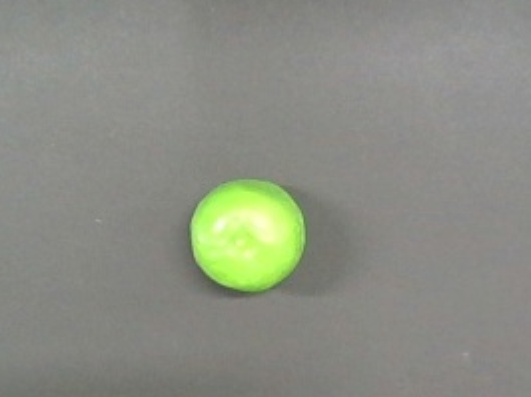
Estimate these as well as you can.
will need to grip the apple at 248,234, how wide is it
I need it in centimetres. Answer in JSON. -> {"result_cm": 7.7}
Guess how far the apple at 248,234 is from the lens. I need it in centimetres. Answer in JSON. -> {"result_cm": 50.2}
